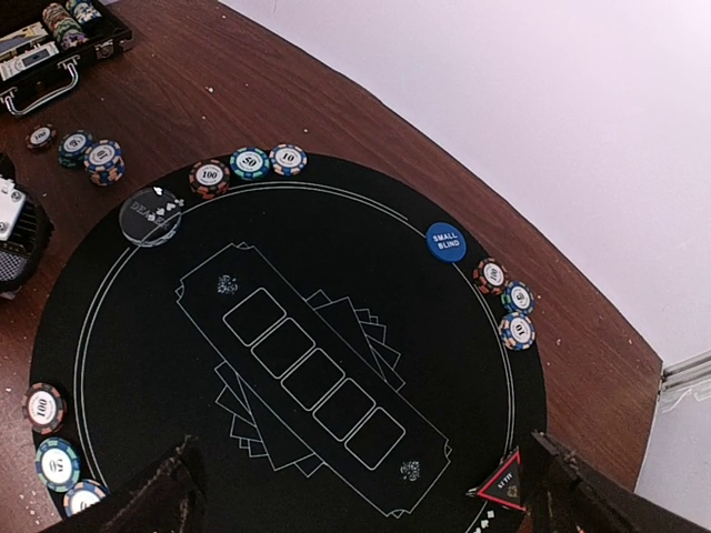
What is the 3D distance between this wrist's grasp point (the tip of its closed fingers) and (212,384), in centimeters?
21.4

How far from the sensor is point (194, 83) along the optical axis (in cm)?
41.3

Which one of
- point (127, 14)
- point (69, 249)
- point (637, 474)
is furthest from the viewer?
point (127, 14)

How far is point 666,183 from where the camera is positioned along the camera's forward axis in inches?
12.77

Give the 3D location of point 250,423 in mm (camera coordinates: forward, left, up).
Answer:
(262, 84, -122)

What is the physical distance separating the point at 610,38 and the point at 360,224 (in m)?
0.332

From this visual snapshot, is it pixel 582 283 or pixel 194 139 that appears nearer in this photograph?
pixel 194 139

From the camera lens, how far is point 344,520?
0.806 feet

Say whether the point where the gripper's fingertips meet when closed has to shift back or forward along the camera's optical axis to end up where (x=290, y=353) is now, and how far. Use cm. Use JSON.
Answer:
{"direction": "forward", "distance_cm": 20.6}

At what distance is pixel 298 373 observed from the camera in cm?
29.2

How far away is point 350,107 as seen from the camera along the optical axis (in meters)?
0.472

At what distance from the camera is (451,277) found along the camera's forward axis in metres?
0.385

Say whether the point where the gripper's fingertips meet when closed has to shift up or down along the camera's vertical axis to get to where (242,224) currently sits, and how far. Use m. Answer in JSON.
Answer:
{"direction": "up", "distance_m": 0.090}

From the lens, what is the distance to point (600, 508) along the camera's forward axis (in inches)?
2.13

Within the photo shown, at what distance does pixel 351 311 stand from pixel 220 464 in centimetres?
17.1

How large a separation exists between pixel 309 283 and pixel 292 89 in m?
0.279

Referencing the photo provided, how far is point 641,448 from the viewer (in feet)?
1.179

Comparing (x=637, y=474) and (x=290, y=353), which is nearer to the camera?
(x=290, y=353)

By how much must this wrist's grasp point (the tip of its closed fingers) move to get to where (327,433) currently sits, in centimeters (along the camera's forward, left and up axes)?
(18.4, 2.8, -8.0)

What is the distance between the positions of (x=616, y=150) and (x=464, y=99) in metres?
0.195

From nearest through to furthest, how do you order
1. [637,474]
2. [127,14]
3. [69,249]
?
1. [69,249]
2. [637,474]
3. [127,14]

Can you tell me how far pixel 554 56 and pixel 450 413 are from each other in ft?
1.246

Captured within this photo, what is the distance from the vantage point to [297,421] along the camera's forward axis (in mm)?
274

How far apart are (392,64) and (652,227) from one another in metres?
0.395

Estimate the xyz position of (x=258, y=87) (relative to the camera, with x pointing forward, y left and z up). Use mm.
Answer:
(441, 133, 228)

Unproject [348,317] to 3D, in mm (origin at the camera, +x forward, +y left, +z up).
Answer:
(329, 11, -47)

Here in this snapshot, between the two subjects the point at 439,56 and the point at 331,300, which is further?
the point at 439,56
